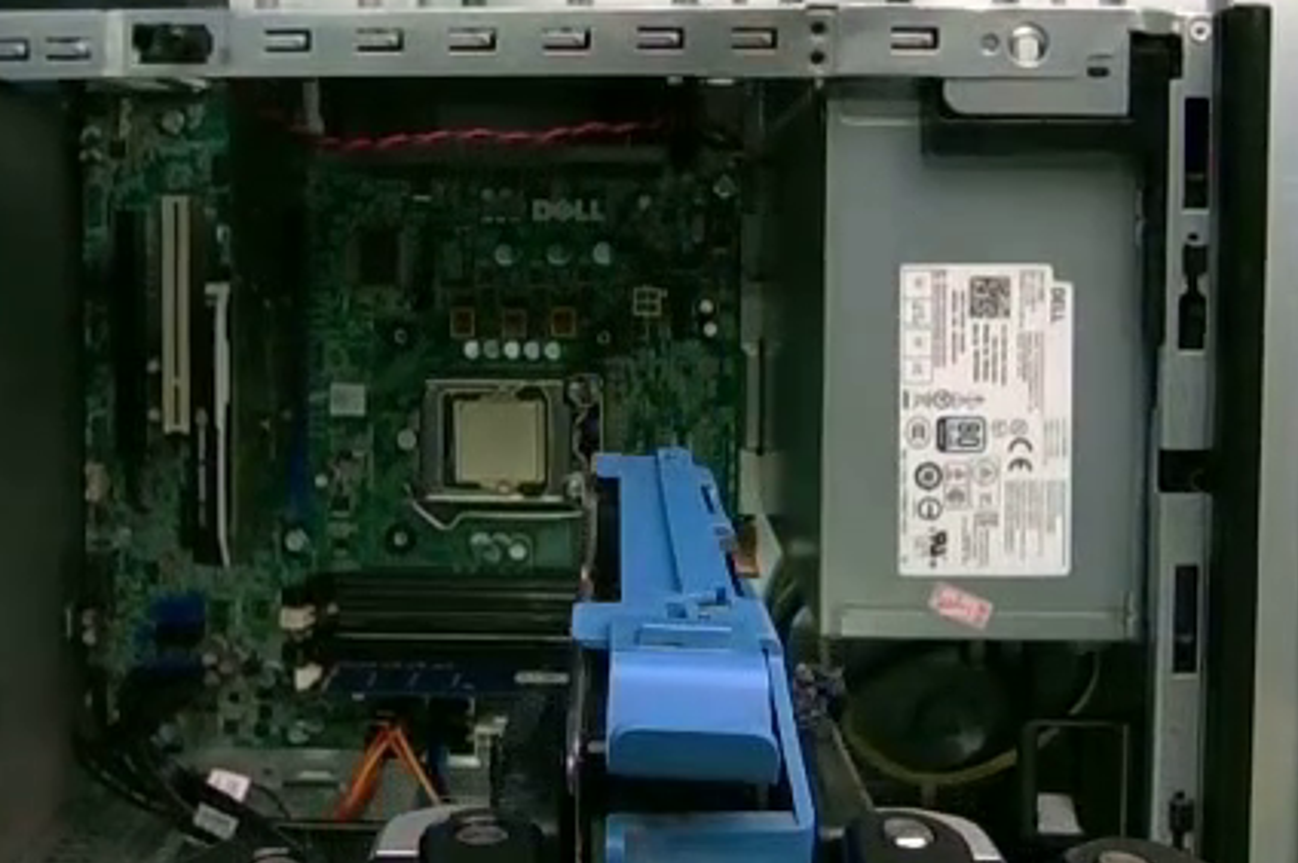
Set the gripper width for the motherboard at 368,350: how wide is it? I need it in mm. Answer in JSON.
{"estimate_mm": 241}
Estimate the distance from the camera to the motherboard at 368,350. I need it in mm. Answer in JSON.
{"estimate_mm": 445}
